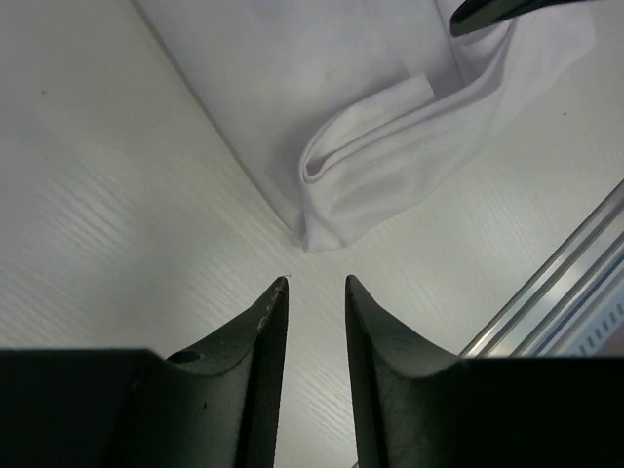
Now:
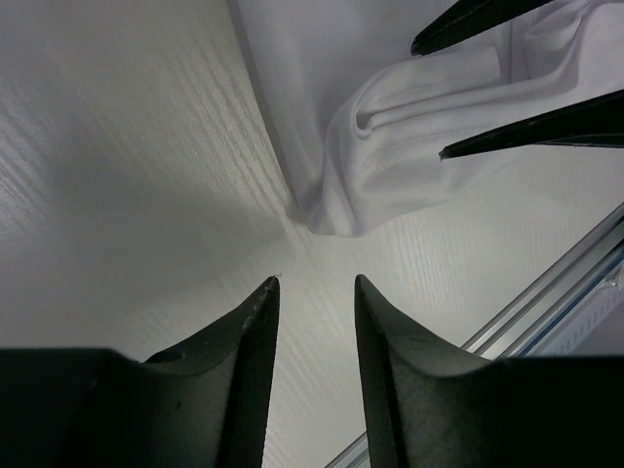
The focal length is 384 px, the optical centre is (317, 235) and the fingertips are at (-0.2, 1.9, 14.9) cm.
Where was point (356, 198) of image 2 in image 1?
[328, 222]
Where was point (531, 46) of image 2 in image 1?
[466, 55]
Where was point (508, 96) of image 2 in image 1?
[443, 108]
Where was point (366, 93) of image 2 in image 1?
[314, 144]
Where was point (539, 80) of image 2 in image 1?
[468, 88]
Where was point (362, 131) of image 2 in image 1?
[312, 176]
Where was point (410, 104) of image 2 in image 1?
[362, 137]
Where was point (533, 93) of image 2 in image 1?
[464, 101]
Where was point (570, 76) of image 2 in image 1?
[497, 77]
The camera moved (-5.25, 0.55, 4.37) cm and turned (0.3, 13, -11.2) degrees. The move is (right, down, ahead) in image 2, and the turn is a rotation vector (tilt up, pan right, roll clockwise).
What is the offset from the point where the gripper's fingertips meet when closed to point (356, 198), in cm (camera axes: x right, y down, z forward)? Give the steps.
Match in image 1: (328, 222)
Lens distortion: small
Corrected for the turn = (328, 222) rotated by (-0.3, -13, 11.2) degrees = (243, 218)
Parallax in x = 243 − 356 = -113 px
Pixels from centre = 243 − 317 = -74 px
Depth = (focal length × move right − pixels from centre × move ahead) / parallax = (384 × (-5.25) − (-74) × 4.37) / (-113) = (-2016 − (-323.38)) / (-113) = -1692.62 / (-113) = 15.0 cm
Right of the camera = (x − centre x) × depth / focal length = (356 − 317) × 15.0 / 384 = 1.5 cm
Down from the camera = (y − centre y) × depth / focal length = (198 − 235) × 15.0 / 384 = -1.4 cm
From the fingertips = (right, down, depth) − fingertips = (1.5, -1.4, 15.0) − (-0.2, 1.9, 14.9) = (1.7, -3.3, 0.1) cm
Between the fingers? no
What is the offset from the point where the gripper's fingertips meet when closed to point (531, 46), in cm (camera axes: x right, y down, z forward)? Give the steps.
Match in image 1: (466, 55)
Lens distortion: small
Corrected for the turn = (466, 55) rotated by (-0.3, -13, 11.2) degrees = (402, 91)
Parallax in x = 402 − 531 = -129 px
Pixels from centre = 402 − 317 = 85 px
Depth = (focal length × move right − pixels from centre × move ahead) / parallax = (384 × (-5.25) − 85 × 4.37) / (-129) = (-2016 − 371.45) / (-129) = -2387.45 / (-129) = 18.5 cm
Right of the camera ≈ 10.5 cm
Down from the camera ≈ -9.3 cm
From the fingertips = (right, down, depth) − fingertips = (10.5, -9.3, 18.5) − (-0.2, 1.9, 14.9) = (10.7, -11.2, 3.6) cm
Between the fingers? no
